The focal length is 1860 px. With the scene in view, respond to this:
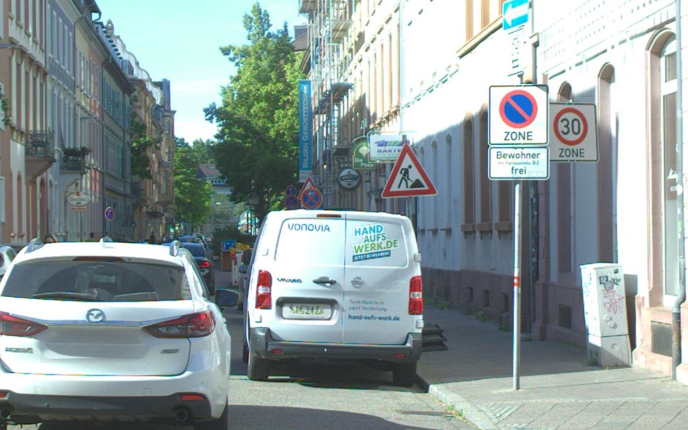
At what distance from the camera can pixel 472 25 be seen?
37.0m

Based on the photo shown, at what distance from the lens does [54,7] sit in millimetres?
69580

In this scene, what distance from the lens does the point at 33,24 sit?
62198 mm

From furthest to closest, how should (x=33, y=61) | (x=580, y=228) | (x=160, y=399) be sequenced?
(x=33, y=61) → (x=580, y=228) → (x=160, y=399)

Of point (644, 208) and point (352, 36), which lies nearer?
point (644, 208)

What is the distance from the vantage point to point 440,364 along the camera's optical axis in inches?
870

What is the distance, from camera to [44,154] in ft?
213

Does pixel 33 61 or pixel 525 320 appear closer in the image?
pixel 525 320

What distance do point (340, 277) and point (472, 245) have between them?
58.5 ft

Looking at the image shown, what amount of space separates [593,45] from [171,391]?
12660 millimetres

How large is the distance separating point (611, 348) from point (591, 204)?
383 cm

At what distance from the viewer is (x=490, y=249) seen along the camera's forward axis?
3446cm

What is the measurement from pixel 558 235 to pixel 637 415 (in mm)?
10825

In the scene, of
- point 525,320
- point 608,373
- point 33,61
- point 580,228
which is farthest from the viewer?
point 33,61

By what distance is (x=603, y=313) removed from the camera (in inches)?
925

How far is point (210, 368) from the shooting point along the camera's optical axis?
1213 centimetres

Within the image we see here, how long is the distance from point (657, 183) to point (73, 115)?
59.1 metres

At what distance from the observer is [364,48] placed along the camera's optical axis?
7016cm

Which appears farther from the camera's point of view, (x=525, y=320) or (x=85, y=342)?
(x=525, y=320)

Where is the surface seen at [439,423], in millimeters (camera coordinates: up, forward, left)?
(-1785, 16052, -825)

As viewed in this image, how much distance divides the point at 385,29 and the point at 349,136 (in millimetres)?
3723

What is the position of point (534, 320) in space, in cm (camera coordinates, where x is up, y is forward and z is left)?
(-164, 2933, -299)

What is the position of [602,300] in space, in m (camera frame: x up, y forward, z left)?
(-1.07, 23.55, -3.26)
